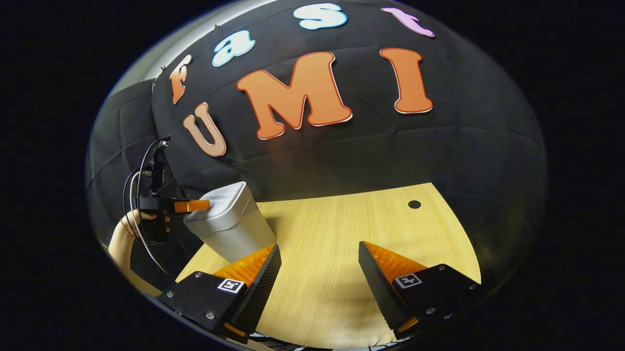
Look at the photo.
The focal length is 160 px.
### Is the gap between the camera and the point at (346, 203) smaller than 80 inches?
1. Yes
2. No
1

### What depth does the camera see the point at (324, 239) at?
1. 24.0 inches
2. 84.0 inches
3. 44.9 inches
1

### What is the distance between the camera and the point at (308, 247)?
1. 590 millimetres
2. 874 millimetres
1

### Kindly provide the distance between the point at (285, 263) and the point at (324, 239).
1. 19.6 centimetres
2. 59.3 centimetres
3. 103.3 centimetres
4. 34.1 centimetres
1

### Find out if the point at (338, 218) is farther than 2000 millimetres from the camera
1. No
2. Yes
1

